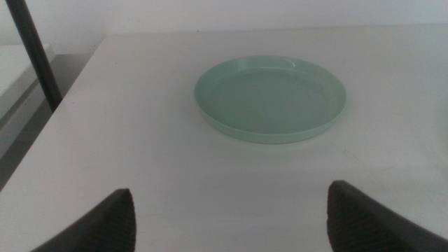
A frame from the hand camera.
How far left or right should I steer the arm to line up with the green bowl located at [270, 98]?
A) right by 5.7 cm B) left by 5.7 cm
A
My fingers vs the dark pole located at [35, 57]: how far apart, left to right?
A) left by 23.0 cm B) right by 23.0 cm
A
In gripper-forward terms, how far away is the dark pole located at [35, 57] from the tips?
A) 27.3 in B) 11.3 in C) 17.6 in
B
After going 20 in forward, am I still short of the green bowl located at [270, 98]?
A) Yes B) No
B
